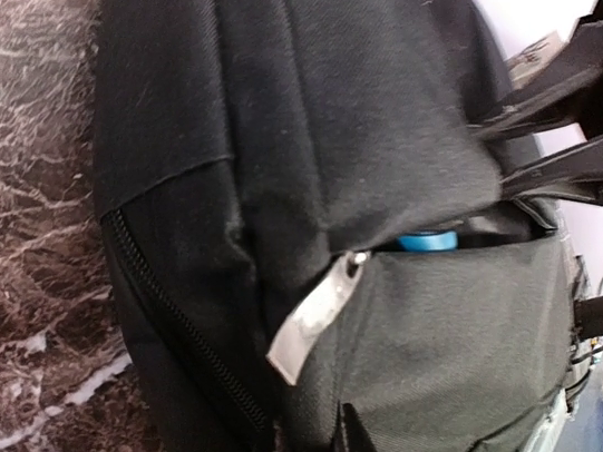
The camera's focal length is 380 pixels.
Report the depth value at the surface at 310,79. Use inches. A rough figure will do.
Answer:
4 in
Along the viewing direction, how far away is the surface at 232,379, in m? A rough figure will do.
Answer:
0.08 m
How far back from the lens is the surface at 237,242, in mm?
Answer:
83 mm
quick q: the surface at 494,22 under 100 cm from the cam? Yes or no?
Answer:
yes
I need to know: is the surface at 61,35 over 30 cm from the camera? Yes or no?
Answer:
no
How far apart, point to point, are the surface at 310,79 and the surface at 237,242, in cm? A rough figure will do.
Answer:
5 cm
